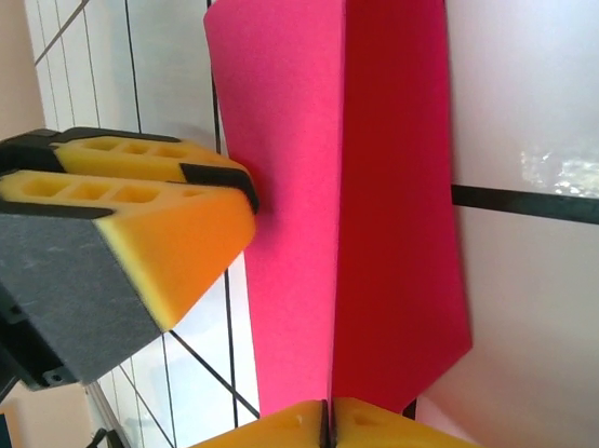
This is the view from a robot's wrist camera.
the creased magenta-red paper sheet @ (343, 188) along-axis offset from fingertips ... 0.7 cm.
left-right and up-down from the gripper axis to the creased magenta-red paper sheet ... 0.2 cm right; 5.0 cm up.
